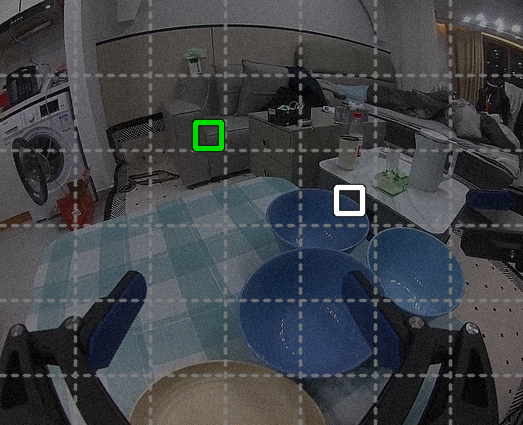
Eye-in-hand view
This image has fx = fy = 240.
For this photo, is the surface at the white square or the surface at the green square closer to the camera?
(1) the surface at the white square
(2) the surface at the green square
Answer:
1
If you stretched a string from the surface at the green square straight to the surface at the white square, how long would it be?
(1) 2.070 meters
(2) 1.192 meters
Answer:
2
